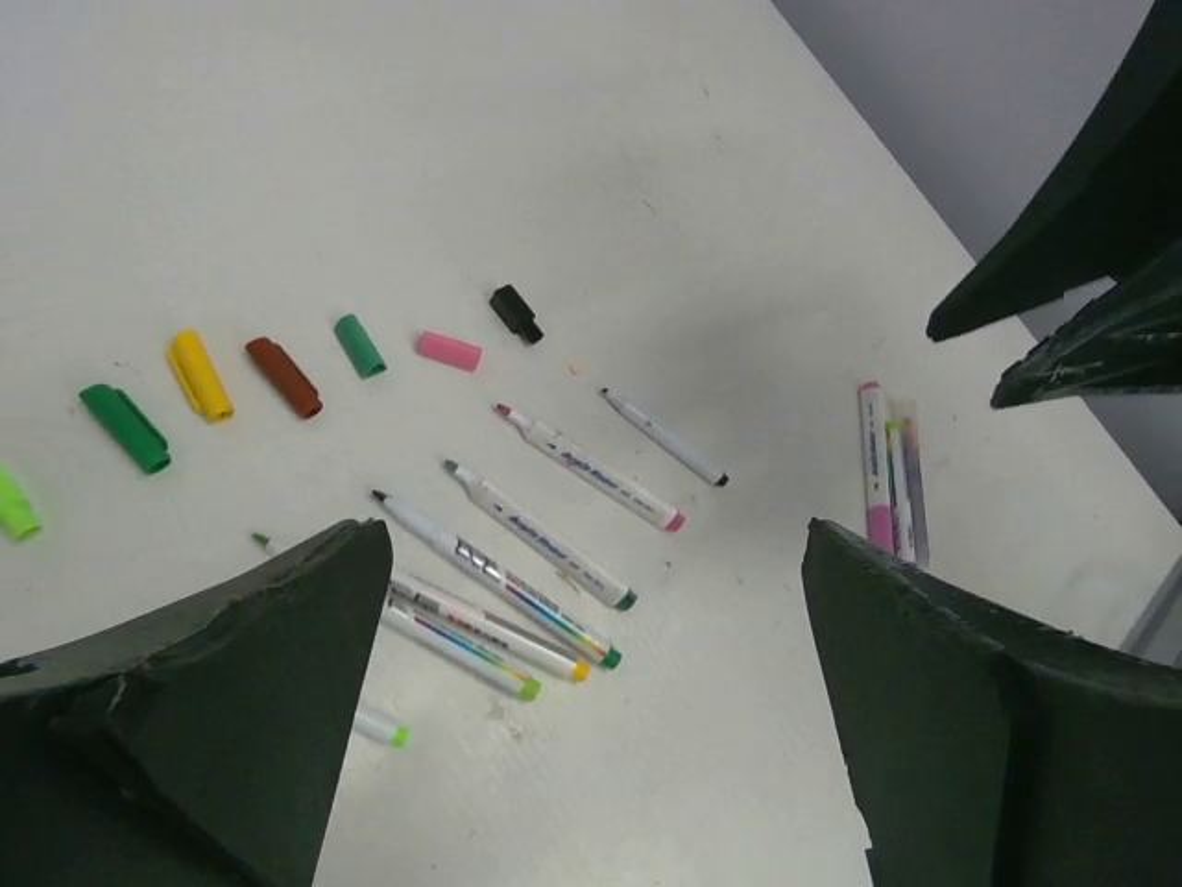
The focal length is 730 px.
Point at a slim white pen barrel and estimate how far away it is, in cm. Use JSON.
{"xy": [486, 627], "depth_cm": 31.3}
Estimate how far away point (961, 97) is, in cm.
61.1
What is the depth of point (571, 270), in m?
0.429
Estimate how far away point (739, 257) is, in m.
0.495
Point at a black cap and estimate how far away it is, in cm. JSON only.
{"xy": [506, 300], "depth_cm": 38.7}
